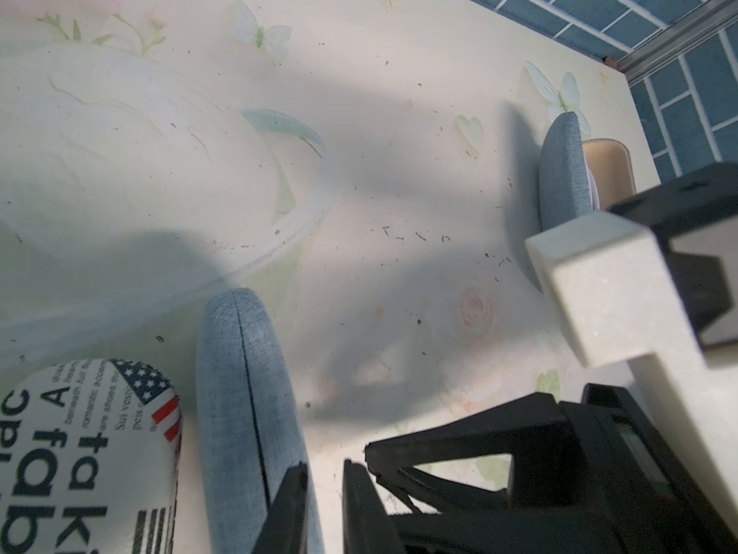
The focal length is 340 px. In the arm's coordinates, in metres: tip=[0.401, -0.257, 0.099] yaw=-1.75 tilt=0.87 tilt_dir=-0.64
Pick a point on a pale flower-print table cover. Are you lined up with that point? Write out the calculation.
Pale flower-print table cover: at (333, 200)
Spot straight below the gripper: (272, 441)
Gap right in the picture ≈ 0.049 m
Gap up in the picture ≈ 0.127 m
Picture right, in the arm's axes = (cos(yaw), sin(yaw)) = (cos(-1.75), sin(-1.75)) = (-0.178, -0.984)
Picture up, in the arm's axes = (-sin(yaw), cos(yaw)) = (0.984, -0.178)
Move = gap right × picture right + gap up × picture up = 0.049 × (-0.178, -0.984) + 0.127 × (0.984, -0.178) = (0.116, -0.071) m
Goal = tip + move = (0.401, -0.257) + (0.116, -0.071) = (0.517, -0.328) m
Distance to move = √(0.116² + (-0.071)²) = 0.136 m
Lined up (within 0.02 m)? 0.136 ≥ 0.02, so no
